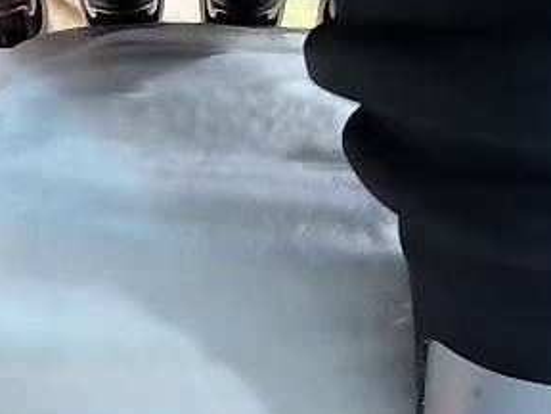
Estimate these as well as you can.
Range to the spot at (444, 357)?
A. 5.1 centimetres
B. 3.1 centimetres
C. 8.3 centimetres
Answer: C
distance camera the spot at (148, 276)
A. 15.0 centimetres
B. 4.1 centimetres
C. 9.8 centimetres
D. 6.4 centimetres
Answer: C
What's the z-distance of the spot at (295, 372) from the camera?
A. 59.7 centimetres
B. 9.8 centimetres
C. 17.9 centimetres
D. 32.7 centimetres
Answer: B
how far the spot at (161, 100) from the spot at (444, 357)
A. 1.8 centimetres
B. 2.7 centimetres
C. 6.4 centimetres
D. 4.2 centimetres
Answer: C
